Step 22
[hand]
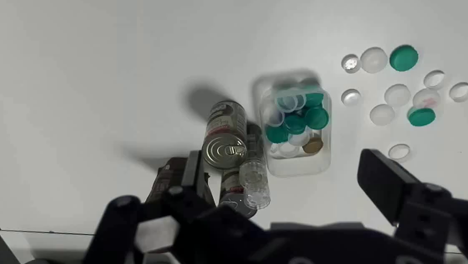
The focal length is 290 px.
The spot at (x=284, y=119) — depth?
I'd say 522 mm.
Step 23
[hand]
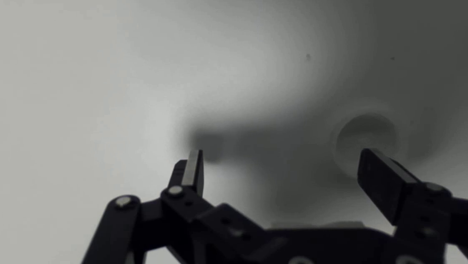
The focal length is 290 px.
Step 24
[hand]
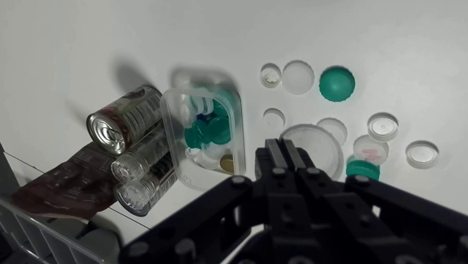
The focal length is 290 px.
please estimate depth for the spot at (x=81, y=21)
Its depth is about 474 mm.
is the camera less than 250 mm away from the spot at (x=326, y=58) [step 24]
No.
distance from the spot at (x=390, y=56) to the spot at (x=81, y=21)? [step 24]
That's roughly 469 mm.
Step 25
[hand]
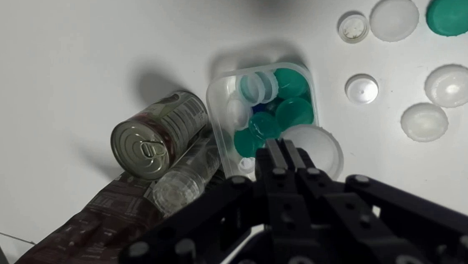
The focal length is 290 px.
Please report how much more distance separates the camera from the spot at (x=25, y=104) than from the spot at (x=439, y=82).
It's 223 mm farther away.
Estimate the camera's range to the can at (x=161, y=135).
295 mm or so.
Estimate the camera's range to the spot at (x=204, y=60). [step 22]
Close to 487 mm.
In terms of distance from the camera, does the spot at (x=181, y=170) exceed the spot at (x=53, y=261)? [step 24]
No.
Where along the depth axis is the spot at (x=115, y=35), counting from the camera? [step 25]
That's 384 mm.
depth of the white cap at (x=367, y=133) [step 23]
It's about 167 mm away.
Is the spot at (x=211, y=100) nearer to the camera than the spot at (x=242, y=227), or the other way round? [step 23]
It's the spot at (x=242, y=227).
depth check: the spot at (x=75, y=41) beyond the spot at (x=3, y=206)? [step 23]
No.
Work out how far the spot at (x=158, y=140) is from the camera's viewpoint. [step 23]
Around 175 mm.
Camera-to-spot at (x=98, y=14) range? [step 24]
451 mm or so.
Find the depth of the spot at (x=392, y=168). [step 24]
The camera is 370 mm from the spot at (x=392, y=168).
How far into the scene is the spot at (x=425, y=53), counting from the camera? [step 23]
It's 156 mm away.
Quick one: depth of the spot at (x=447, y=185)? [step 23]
About 173 mm from the camera.
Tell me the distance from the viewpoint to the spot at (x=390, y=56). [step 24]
308 mm.
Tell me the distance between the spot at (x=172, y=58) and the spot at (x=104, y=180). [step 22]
Roughly 355 mm.
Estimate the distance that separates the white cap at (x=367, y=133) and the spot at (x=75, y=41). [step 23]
About 178 mm.
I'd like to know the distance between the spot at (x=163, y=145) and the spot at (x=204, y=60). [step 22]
I get 211 mm.
